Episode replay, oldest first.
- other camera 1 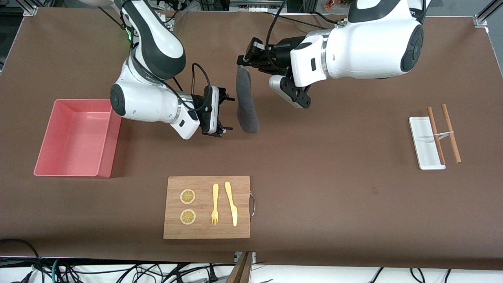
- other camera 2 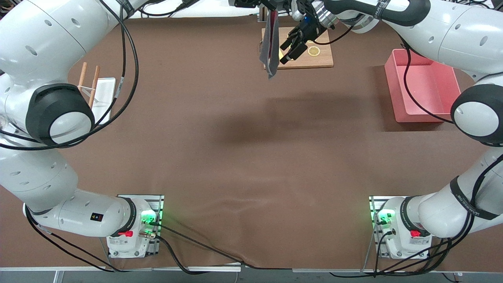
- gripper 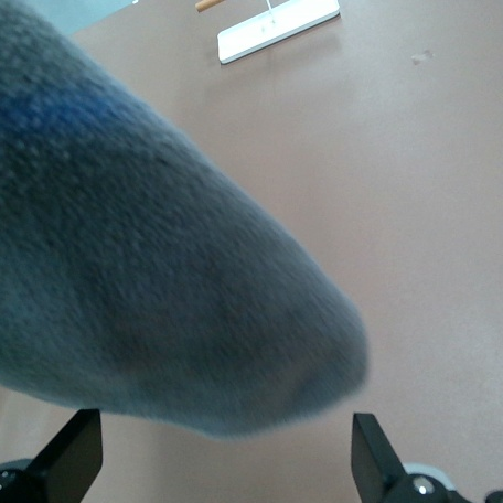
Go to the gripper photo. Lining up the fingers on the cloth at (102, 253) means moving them 32 millimetres to the left and 69 millimetres up.
